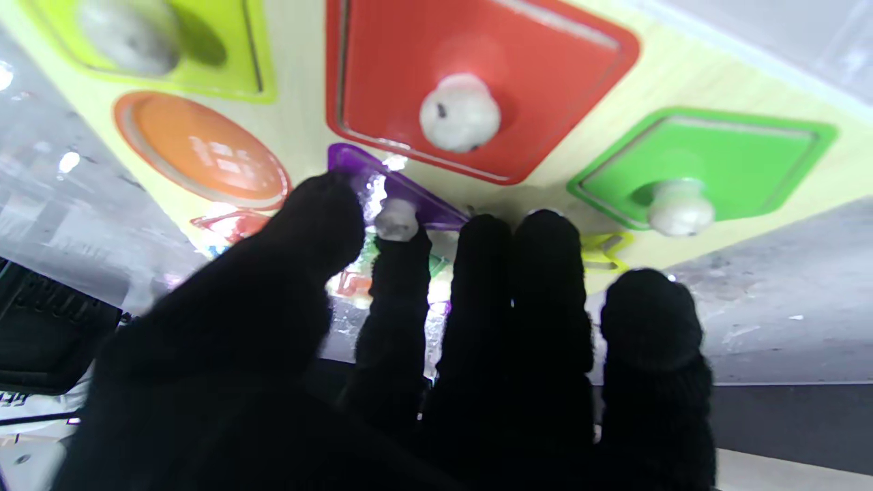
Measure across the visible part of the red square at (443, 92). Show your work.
Physical span ≈ 5.6 cm
Edges: (326, 92), (607, 92)
Apparent span = 607 − 326 = 281 px
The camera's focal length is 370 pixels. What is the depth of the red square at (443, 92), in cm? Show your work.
Depth = focal length × physical span ÷ apparent span = 370 × 5.6 ÷ 281 = 7.4 cm
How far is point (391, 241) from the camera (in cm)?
12.4
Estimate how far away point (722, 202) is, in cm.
9.3
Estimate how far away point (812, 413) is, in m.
0.324
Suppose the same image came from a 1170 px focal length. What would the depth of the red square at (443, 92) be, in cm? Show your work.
Depth = focal length × physical span ÷ apparent span = 1170 × 5.6 ÷ 281 = 23.3 cm
